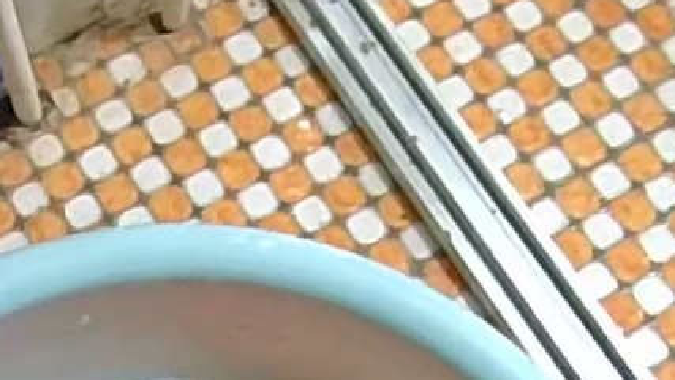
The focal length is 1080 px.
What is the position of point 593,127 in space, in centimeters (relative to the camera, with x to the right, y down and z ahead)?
(19.6, -4.7, 87.7)

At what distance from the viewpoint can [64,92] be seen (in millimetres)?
834

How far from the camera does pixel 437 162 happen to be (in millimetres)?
822

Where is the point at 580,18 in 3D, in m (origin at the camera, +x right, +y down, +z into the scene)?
(0.192, -0.135, 0.912)

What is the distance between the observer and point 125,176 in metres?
0.81

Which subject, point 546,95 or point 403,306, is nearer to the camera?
point 403,306

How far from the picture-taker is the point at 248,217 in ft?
2.68

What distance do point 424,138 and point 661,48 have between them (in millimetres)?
223

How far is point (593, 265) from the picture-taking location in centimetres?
83.0

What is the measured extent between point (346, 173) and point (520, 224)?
134mm

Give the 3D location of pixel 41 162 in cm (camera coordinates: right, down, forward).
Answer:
(-22.6, -2.2, 80.8)

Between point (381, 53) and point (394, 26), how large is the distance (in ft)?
0.12

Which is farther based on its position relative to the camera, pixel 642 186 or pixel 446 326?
pixel 642 186

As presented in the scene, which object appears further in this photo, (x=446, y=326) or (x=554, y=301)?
(x=554, y=301)

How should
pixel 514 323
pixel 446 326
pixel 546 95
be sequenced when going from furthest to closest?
pixel 546 95 > pixel 514 323 > pixel 446 326

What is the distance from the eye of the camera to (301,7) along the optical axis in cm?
86.2

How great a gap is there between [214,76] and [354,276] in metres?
0.39

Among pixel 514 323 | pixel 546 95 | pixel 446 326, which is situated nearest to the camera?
pixel 446 326

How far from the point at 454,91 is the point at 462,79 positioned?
0.01 m

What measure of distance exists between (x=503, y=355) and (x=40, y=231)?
420mm

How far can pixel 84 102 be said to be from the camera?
2.746ft

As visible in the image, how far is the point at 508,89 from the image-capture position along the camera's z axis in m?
0.88

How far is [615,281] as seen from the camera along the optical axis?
0.83 meters
